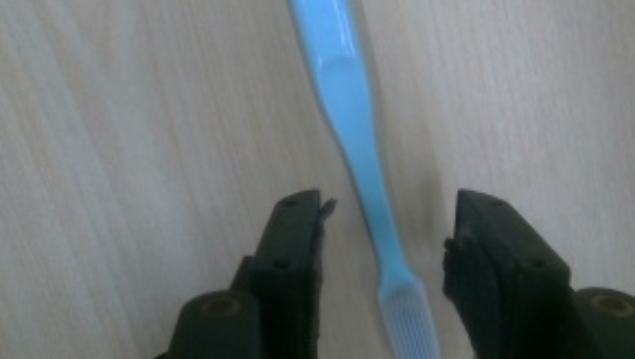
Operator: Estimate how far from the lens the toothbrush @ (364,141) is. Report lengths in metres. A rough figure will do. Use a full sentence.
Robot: Along the camera's viewing axis, the toothbrush @ (364,141) is 0.12 metres out.
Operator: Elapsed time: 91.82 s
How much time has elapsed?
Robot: The elapsed time is 91.82 s.
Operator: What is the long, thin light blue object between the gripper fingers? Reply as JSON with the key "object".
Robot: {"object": "toothbrush"}
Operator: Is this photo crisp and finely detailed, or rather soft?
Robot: It is rather soft, with little fine detail.
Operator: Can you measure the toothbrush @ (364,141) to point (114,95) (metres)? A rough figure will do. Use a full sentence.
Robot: Measured in 3D, the distance from the toothbrush @ (364,141) to point (114,95) is 0.06 metres.
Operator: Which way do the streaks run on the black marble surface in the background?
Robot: The surface isn't black marble; it is pale with a wood-grain look, and its streaks run roughly up and down the photo.
